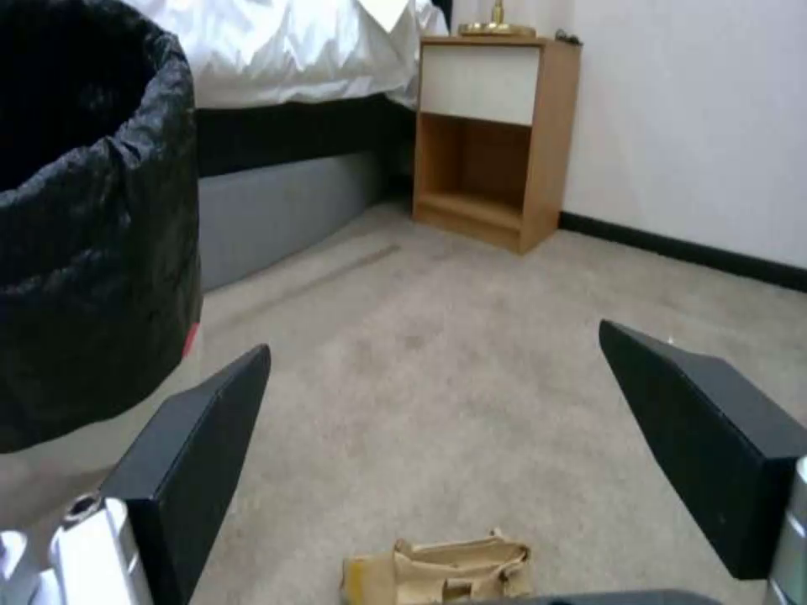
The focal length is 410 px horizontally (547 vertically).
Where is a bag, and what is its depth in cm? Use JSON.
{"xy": [480, 570], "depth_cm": 38.6}
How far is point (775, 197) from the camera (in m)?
1.075
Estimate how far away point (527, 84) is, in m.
1.080
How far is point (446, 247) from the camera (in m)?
1.224
